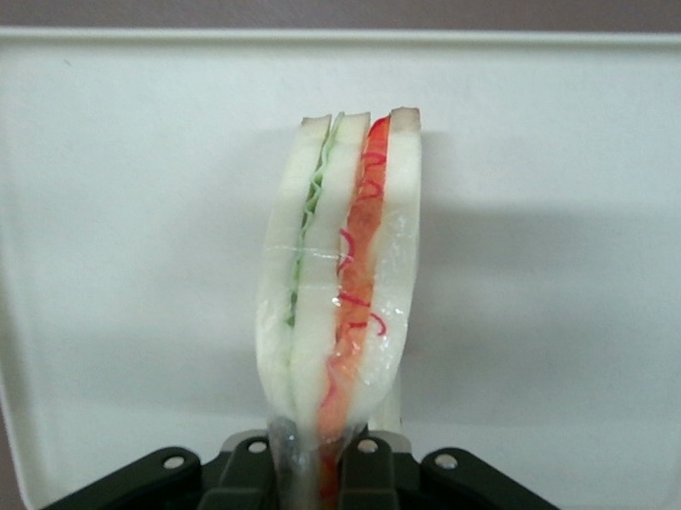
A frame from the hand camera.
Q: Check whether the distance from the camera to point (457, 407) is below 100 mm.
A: No.
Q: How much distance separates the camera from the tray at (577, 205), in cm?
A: Roughly 21.8 cm.
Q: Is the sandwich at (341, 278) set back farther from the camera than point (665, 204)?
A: No.
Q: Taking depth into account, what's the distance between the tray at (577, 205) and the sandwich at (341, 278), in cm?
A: Roughly 14.7 cm.
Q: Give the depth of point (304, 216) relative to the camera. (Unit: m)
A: Roughly 0.142 m.
